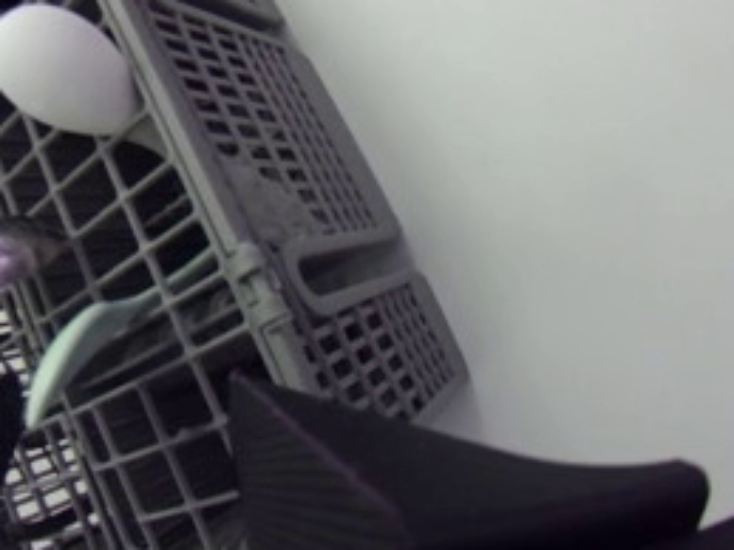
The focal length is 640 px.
please estimate depth for pixel x=622, y=276
(Unit: m) Round it. Just the number.
0.22
Please tell me the depth of pixel x=97, y=279 as seen from the camera. (Unit: m) Round it. Just the number.
0.15
Checking: how far is pixel x=474, y=412 from my camera right now? (Unit: m) Round it. Just the number.
0.25
From this vantage point, how far off is pixel x=250, y=182? (Unit: m) Round it. Just the number.
0.17
